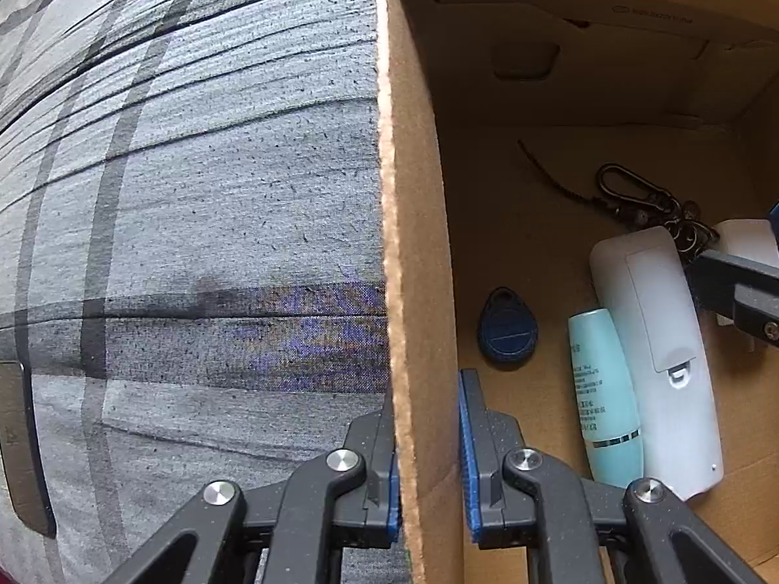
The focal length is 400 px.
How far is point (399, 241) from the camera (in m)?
0.078
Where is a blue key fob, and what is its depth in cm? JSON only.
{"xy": [507, 330], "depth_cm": 17.8}
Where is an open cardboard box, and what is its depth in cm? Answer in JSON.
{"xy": [410, 217], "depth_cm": 8.7}
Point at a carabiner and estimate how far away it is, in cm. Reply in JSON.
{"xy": [640, 198], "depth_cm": 18.8}
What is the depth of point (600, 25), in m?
0.132
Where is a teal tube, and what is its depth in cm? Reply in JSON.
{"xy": [603, 388], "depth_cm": 15.2}
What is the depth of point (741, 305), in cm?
12.4
